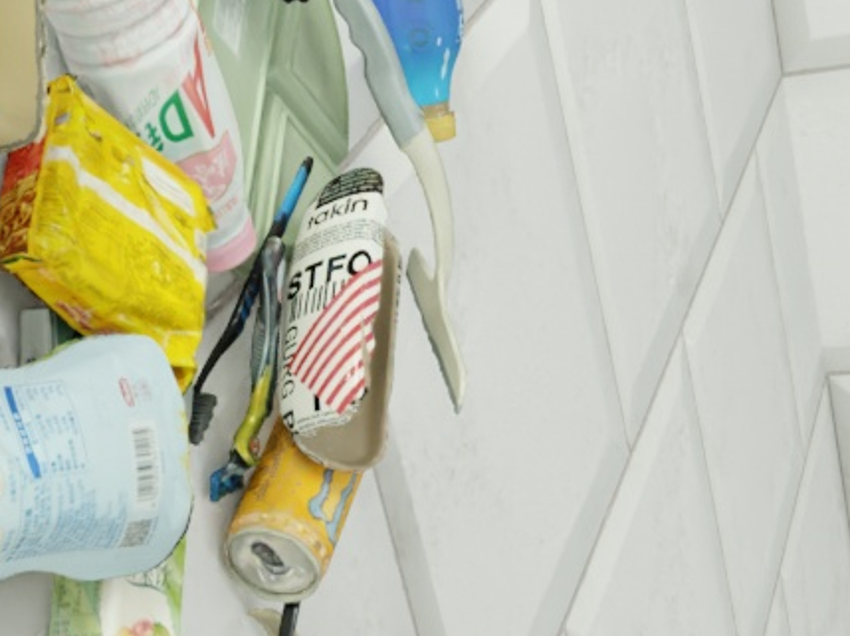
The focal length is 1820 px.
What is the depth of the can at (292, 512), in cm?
101.7
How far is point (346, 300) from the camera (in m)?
0.961
